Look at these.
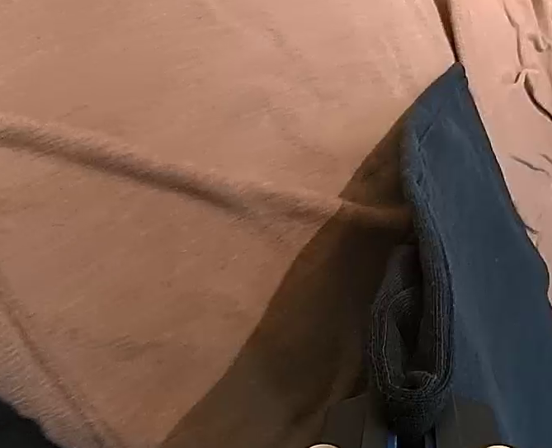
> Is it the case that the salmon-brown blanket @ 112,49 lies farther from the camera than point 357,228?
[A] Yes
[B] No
[B]
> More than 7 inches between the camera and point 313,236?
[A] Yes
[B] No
[A]
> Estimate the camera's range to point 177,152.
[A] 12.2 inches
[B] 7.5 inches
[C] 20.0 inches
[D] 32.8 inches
[B]
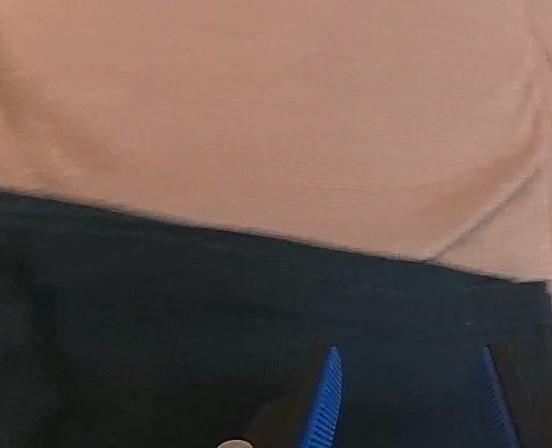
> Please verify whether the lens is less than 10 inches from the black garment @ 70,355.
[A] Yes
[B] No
[A]
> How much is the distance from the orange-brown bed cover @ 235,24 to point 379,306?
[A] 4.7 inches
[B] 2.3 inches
[A]
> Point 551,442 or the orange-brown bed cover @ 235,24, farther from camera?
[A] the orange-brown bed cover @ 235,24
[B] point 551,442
[A]
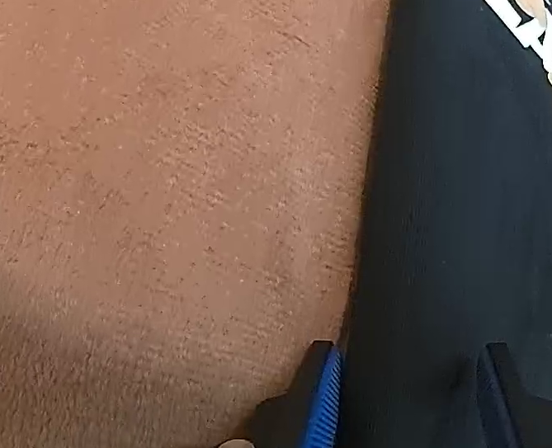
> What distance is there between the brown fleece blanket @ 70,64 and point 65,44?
0.2 inches
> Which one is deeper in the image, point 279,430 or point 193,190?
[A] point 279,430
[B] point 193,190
[B]
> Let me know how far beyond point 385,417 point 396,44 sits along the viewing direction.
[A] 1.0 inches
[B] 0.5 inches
[A]
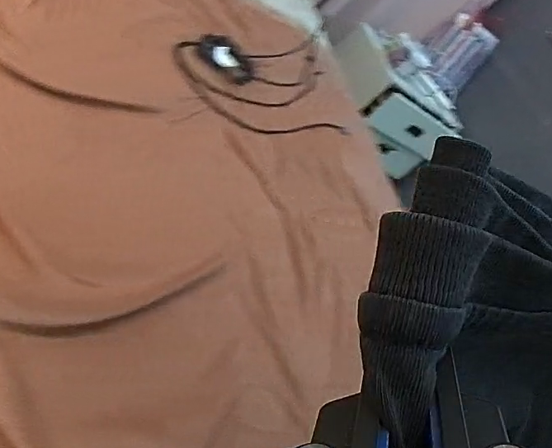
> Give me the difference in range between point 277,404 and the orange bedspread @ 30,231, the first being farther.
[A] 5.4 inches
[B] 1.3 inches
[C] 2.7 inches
[C]
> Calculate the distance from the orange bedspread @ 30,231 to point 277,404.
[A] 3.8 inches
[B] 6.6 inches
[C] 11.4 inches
[C]
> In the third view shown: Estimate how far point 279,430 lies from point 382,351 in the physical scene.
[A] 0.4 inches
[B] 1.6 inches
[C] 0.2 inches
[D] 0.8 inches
[B]
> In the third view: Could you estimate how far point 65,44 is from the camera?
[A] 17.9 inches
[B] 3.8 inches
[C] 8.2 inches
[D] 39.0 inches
[B]
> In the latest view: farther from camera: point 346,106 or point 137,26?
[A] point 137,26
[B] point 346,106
[B]
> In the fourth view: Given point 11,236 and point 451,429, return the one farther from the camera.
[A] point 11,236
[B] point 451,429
[A]
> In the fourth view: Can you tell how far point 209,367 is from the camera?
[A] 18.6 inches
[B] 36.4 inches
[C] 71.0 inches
[A]
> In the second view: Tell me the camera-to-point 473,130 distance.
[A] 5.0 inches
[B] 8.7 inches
[B]
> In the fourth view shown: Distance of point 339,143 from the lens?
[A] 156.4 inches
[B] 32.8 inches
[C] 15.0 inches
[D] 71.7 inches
[B]
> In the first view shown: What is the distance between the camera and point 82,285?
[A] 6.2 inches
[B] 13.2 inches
[A]
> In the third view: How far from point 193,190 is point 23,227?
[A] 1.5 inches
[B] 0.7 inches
[A]
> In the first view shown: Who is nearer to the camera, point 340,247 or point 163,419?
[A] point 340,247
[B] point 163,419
[B]
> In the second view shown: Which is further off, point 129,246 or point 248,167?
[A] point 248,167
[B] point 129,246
[A]
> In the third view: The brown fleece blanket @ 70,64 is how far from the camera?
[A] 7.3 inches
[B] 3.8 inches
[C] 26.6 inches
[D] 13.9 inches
[B]
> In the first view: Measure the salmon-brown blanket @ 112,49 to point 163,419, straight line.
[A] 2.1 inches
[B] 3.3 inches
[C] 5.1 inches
[C]
